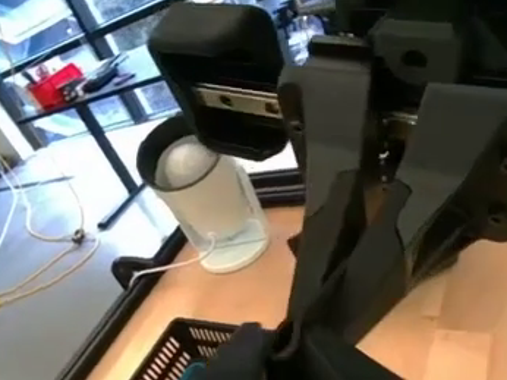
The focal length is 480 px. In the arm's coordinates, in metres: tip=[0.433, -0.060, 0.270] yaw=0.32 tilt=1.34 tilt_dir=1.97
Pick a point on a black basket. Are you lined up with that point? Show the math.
Black basket: at (192, 338)
Going straight down, the gripper lands: below the image
Gap right in the image: about -0.148 m
Gap up in the image: about 0.294 m
Image right, in the arm's axes = (cos(yaw), sin(yaw)) = (cos(0.32), sin(0.32)) = (0.949, 0.315)
Image up, in the arm's axes = (-sin(yaw), cos(yaw)) = (-0.315, 0.949)
Move = gap right * image right + gap up * image up = -0.148 * (0.949, 0.315) + 0.294 * (-0.315, 0.949) = (-0.233, 0.232) m
Target = tip + move = (0.433, -0.060) + (-0.233, 0.232) = (0.200, 0.172) m
Length of the move = sqrt((-0.233)^2 + 0.232^2) = 0.329 m
Lined up (within 0.02 m)? 0.329 >= 0.02, so no
